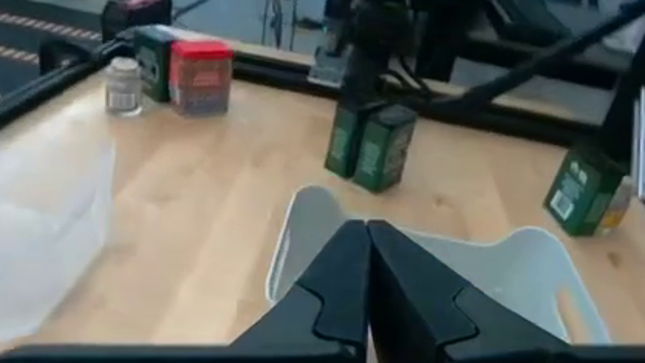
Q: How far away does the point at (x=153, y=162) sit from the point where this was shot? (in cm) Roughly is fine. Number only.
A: 50
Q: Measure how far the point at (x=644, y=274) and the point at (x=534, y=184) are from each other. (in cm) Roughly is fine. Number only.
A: 16
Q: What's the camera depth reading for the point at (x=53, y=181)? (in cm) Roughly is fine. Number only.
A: 45
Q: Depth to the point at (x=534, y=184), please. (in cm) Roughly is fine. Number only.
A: 60
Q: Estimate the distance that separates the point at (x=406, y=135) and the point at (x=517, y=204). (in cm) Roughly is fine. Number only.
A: 15
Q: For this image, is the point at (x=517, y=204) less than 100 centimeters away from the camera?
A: yes
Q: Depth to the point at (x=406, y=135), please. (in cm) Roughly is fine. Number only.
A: 51
